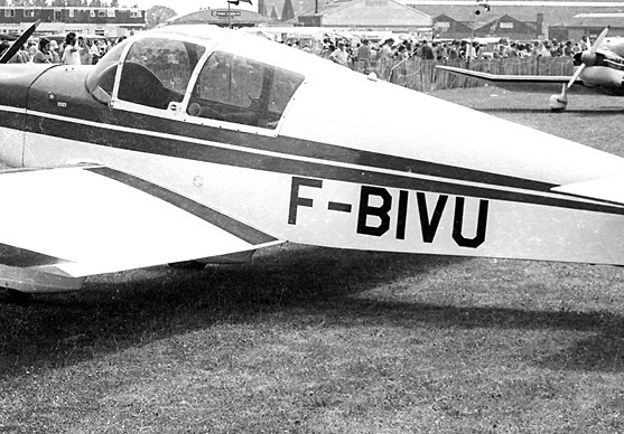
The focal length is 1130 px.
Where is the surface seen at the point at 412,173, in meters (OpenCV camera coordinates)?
(0.65, -0.28, 7.26)

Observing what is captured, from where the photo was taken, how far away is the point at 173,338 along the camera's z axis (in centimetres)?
706

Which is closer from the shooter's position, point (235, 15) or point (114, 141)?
point (114, 141)

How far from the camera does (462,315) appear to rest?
759 centimetres

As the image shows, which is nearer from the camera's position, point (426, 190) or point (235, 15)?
point (426, 190)

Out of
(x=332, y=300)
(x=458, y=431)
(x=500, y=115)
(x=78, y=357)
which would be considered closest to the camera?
(x=458, y=431)

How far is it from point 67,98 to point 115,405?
349 centimetres

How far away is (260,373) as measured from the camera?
636 centimetres

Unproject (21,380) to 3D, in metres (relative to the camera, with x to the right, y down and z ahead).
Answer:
(-1.60, 0.90, 6.20)

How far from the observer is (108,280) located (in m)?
8.80

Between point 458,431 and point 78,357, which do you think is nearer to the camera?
point 458,431

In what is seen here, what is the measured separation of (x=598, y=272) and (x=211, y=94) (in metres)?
3.40

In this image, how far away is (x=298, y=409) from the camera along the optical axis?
5.73 m

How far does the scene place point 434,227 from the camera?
723 cm

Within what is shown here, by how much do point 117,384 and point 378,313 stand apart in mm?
2179

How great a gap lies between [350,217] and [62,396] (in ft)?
7.80

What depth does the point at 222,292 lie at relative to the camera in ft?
27.4

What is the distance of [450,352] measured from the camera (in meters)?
6.69

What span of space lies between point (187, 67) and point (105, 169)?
3.22ft

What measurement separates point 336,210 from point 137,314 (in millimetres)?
1542

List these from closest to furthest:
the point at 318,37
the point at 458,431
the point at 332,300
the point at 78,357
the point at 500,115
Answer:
the point at 458,431, the point at 78,357, the point at 332,300, the point at 500,115, the point at 318,37

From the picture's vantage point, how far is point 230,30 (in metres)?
8.48

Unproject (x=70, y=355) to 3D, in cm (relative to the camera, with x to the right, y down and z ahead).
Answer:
(-144, 82, 669)
